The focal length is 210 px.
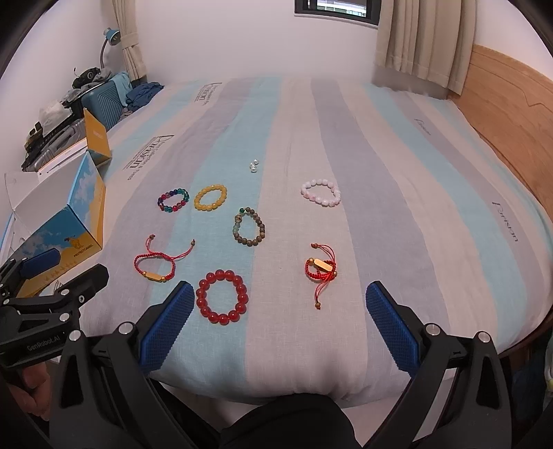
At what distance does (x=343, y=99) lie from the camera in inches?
31.79

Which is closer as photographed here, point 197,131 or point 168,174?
point 168,174

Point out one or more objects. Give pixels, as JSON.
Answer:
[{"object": "red bead bracelet", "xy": [221, 296]}]

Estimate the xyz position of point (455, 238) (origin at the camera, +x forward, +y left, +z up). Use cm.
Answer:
(31.8, -34.6, -2.6)

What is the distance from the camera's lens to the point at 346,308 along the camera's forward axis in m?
0.25

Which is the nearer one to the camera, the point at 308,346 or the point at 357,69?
the point at 308,346

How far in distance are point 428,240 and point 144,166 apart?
67.2 cm

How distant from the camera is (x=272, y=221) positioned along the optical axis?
1.120 ft

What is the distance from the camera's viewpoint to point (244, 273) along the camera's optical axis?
0.28 metres

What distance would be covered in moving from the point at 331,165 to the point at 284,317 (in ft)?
1.12

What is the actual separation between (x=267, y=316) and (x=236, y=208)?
0.632 ft

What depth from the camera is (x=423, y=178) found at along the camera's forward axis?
44.2 cm

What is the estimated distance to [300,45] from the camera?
0.86 m

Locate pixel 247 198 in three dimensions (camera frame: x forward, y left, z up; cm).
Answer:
(37.6, 6.0, 4.8)

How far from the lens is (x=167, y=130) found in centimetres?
63.3

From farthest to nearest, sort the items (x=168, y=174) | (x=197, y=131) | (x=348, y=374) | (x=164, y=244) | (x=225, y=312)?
(x=197, y=131) > (x=168, y=174) > (x=164, y=244) > (x=225, y=312) > (x=348, y=374)

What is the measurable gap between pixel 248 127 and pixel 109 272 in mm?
547

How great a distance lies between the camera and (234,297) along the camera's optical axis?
259mm
